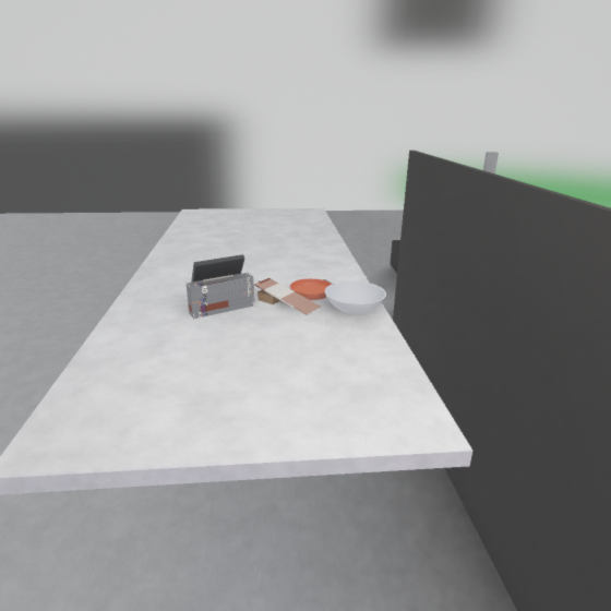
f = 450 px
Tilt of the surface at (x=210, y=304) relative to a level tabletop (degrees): 90 degrees
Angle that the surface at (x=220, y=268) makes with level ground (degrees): 58 degrees
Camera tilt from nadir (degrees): 66 degrees
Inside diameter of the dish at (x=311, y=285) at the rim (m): 0.10 m
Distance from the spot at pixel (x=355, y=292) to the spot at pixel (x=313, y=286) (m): 0.12 m
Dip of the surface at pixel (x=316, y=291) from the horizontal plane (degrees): 6 degrees
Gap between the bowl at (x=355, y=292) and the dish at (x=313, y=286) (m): 0.02 m
